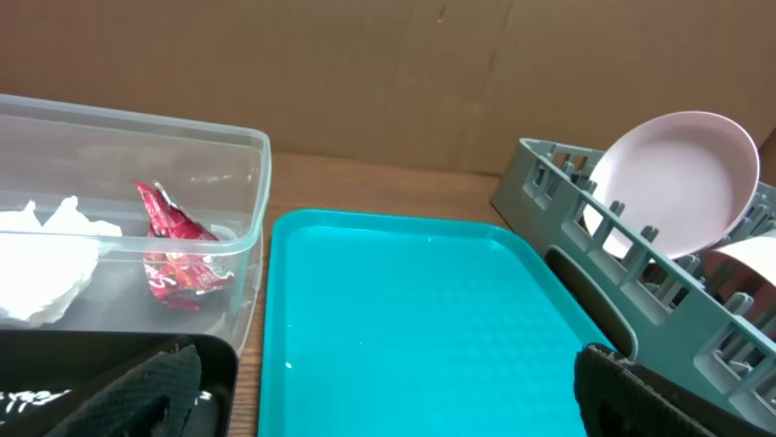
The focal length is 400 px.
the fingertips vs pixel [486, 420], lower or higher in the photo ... Higher.
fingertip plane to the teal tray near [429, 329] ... 19.4 centimetres.
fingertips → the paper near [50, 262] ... 21.5 centimetres.
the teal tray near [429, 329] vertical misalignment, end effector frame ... 16.4 centimetres down.
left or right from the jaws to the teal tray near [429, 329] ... Right.
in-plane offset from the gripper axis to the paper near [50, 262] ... 18.2 centimetres left and 4.1 centimetres down.
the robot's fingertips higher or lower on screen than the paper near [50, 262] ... Lower.
